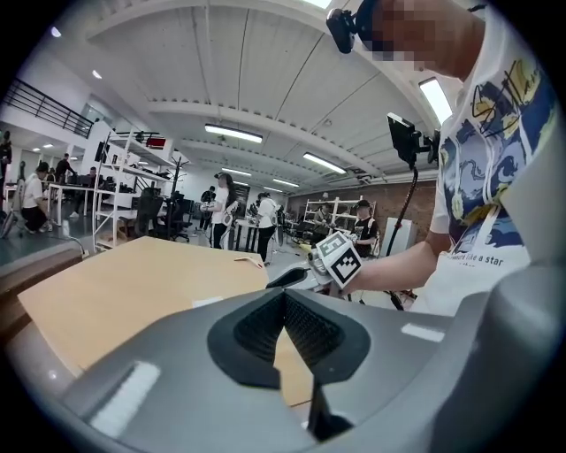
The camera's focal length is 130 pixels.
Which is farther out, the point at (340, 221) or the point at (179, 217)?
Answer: point at (340, 221)
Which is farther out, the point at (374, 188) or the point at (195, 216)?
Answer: point at (195, 216)
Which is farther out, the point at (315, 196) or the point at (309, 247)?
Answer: point at (315, 196)
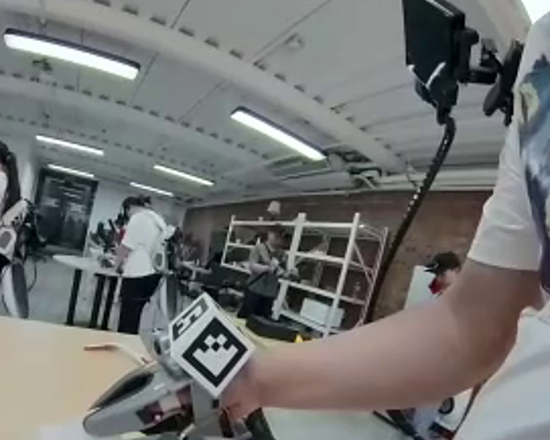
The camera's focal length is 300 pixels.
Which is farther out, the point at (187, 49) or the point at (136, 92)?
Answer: point at (136, 92)
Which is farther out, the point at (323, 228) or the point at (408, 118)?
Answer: point at (323, 228)
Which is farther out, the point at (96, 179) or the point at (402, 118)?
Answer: point at (96, 179)
